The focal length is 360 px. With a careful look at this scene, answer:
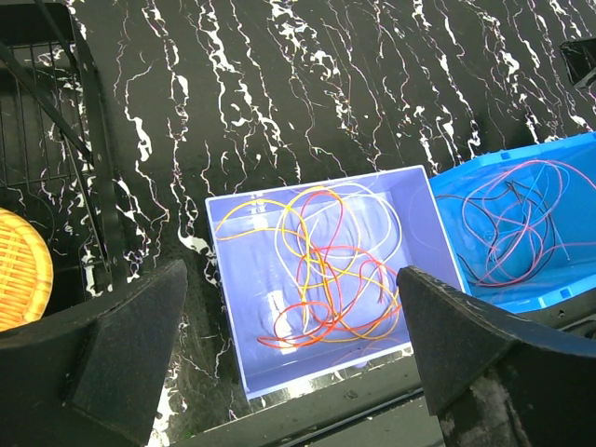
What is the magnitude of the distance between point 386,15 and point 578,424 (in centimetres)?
58.3

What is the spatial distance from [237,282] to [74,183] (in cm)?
19.0

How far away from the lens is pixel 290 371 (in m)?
0.327

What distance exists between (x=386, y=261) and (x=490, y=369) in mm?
333

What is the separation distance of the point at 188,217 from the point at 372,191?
0.205 metres

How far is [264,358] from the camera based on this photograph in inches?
13.98

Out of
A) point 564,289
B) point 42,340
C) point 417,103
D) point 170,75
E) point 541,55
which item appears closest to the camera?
point 42,340

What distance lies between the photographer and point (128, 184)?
372 millimetres

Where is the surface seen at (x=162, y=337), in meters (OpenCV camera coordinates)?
(-0.046, 0.037, 0.120)

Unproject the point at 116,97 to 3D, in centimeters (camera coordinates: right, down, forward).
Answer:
(-20.0, -14.2, 39.4)

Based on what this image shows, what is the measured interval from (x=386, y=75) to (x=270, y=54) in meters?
0.159

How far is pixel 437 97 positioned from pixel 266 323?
1.264 feet

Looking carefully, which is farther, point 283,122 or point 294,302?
point 283,122

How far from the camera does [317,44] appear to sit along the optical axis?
480 millimetres

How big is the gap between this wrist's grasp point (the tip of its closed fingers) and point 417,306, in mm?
49

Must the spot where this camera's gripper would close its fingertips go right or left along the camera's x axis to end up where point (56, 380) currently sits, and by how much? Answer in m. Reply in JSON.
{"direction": "left", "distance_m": 0.043}

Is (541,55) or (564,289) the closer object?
(564,289)

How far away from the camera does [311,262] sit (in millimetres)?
391

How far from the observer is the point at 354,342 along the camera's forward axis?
14.95 inches

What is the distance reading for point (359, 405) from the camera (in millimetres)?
380

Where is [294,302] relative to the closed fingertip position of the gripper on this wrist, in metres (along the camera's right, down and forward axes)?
(-0.003, 0.059, 0.227)

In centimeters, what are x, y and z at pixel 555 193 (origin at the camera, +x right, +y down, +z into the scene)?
(34.4, -4.5, 48.3)

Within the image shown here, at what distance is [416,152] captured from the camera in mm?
471

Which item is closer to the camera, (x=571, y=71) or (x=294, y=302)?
(x=294, y=302)

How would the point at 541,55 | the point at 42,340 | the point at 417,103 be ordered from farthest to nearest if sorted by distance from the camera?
the point at 541,55 > the point at 417,103 > the point at 42,340

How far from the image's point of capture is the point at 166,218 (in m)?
0.372

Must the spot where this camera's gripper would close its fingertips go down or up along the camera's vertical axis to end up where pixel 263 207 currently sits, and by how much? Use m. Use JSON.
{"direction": "up", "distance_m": 0.039}
